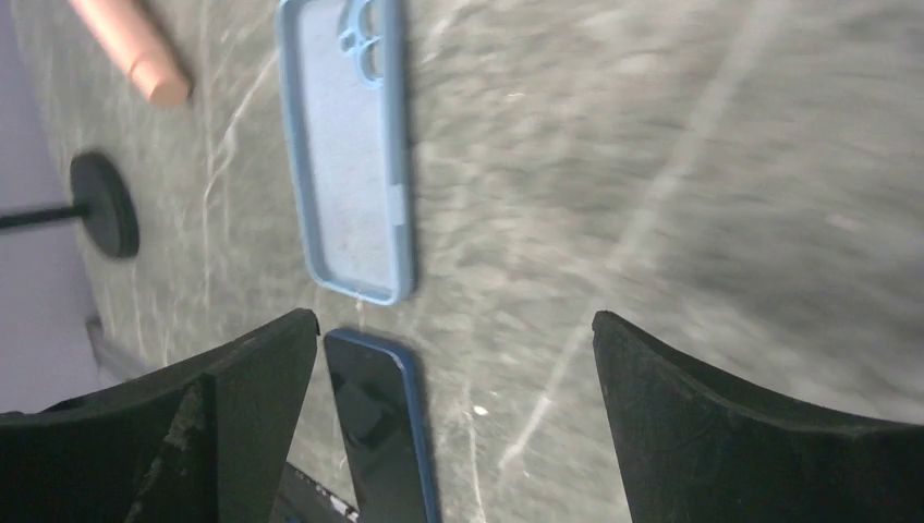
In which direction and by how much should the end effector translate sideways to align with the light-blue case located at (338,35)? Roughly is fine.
left by 6 cm
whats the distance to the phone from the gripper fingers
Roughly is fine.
approximately 13 cm
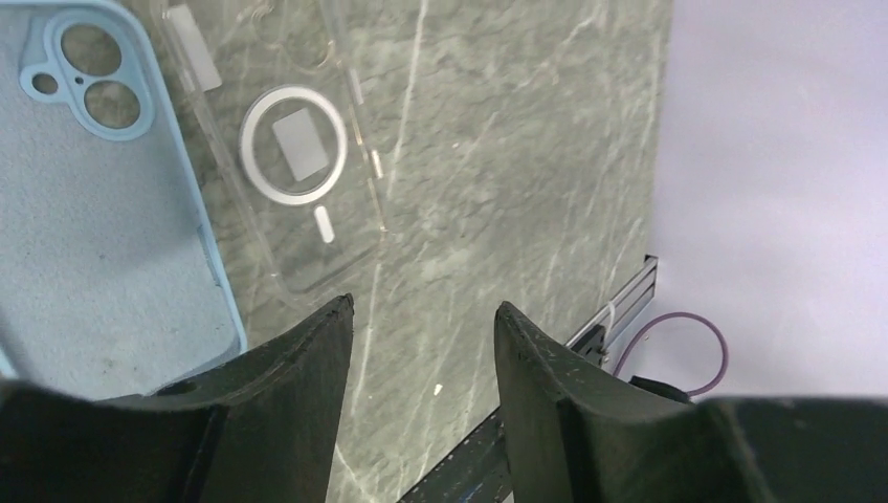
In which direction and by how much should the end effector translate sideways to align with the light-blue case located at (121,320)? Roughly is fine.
left by 12 cm
